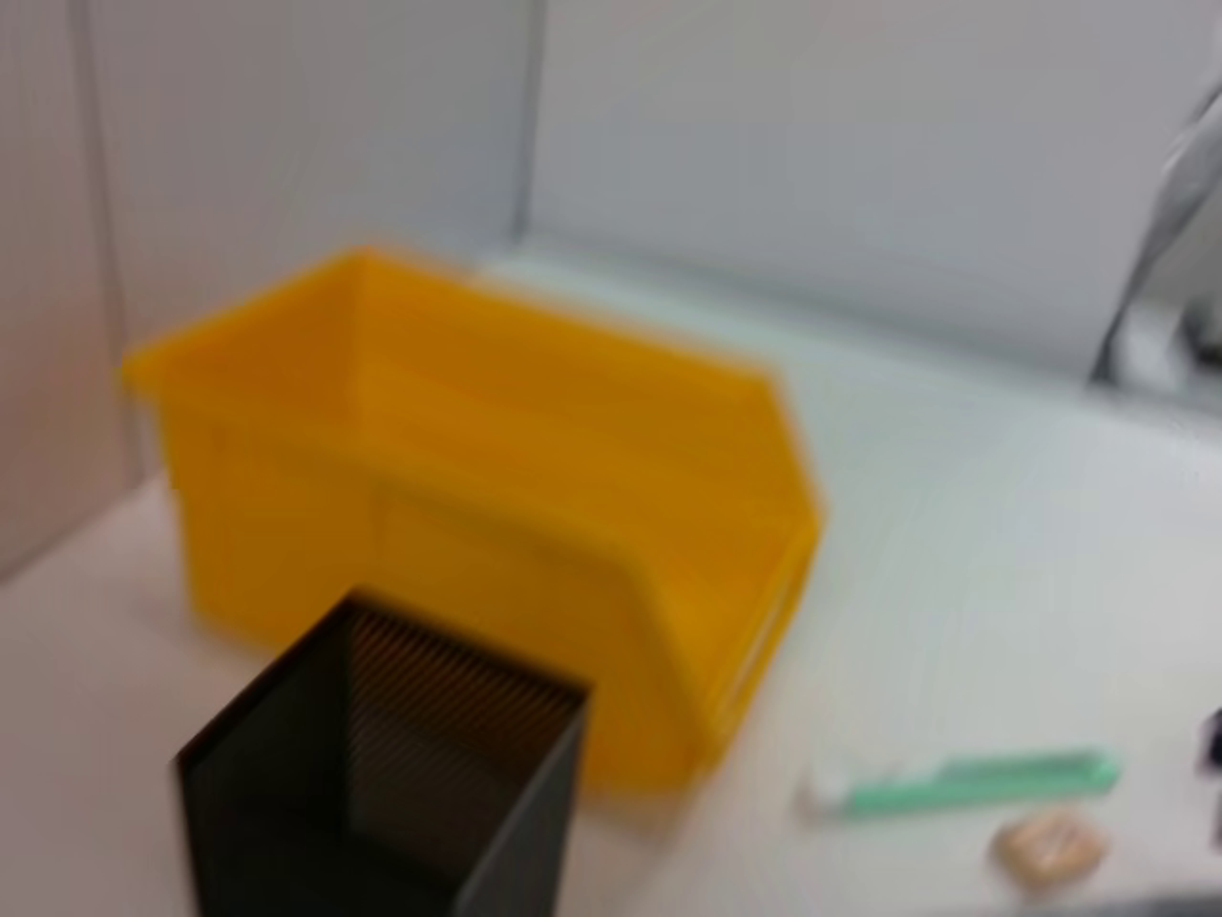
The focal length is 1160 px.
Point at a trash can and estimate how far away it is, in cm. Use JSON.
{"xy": [480, 459], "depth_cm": 49.7}
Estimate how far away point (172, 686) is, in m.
0.416
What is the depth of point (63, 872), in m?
0.350
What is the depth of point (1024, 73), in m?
0.700
